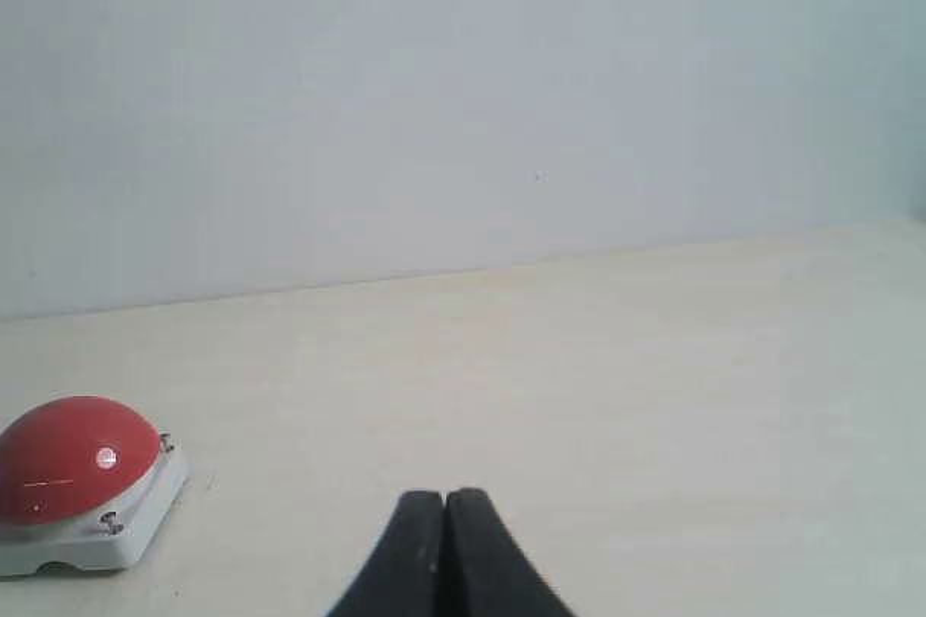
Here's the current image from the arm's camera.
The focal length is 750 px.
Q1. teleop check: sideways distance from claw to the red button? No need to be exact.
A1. Left: 18 cm

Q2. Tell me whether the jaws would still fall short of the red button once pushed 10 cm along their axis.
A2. Yep

